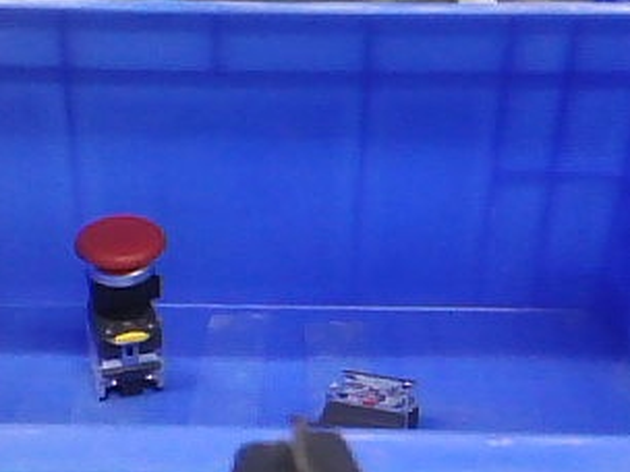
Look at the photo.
<question>Less than 20 cm from the camera: is that where point (566, 346) is?</question>
<answer>nope</answer>
<question>From where this photo was taken, how far away is point (23, 214)?</question>
<answer>46.1 cm</answer>
<question>Please report the distance between the lens and point (293, 253).</question>
<answer>47.4 cm</answer>
